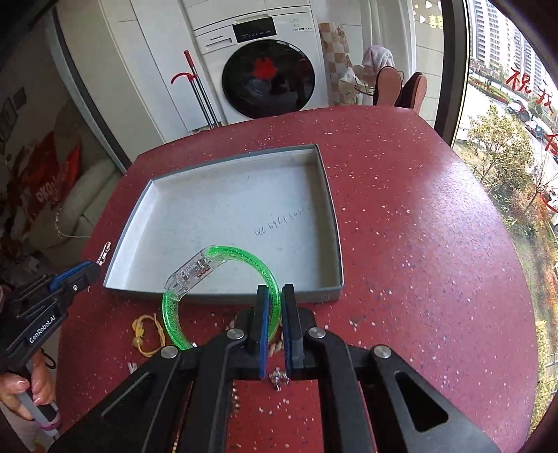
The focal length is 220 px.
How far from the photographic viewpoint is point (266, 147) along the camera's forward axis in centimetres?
36.4

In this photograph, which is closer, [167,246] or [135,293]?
[135,293]

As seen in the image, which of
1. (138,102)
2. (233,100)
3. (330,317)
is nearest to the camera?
(330,317)

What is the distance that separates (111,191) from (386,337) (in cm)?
133.5

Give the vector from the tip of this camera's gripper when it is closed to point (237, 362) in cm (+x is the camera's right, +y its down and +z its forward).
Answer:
(-1.3, 0.6, -6.6)

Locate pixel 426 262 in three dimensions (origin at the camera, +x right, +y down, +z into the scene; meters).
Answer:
(0.166, 0.026, 0.188)

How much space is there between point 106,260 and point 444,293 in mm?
490

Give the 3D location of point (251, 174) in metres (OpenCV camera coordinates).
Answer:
(-0.032, -0.098, 0.317)

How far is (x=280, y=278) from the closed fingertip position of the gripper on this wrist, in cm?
8.4

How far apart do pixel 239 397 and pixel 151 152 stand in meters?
0.600

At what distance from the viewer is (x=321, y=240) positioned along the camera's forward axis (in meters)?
0.226

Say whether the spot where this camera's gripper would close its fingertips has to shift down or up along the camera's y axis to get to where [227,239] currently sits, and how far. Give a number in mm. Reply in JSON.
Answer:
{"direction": "up", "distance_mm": 35}

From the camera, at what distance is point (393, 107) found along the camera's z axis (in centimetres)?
38.3

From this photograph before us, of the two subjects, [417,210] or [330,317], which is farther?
[417,210]

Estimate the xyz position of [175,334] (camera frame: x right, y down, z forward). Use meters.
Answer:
(-0.061, 0.060, 0.115)

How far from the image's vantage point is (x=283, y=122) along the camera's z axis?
16.16 inches

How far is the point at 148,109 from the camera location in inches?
29.07

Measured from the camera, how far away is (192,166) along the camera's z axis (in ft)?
1.047

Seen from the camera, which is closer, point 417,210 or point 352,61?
point 417,210

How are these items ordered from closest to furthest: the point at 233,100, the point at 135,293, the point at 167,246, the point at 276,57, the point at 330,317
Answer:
1. the point at 330,317
2. the point at 135,293
3. the point at 167,246
4. the point at 276,57
5. the point at 233,100

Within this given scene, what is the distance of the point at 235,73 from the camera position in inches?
34.00

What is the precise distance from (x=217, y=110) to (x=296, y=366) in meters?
1.293

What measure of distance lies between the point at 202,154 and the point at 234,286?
308 millimetres

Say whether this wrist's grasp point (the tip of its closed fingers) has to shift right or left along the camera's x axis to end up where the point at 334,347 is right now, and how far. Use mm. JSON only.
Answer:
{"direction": "right", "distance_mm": 19}

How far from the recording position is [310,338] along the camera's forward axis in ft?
0.226

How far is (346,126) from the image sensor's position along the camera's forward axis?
14.23 inches
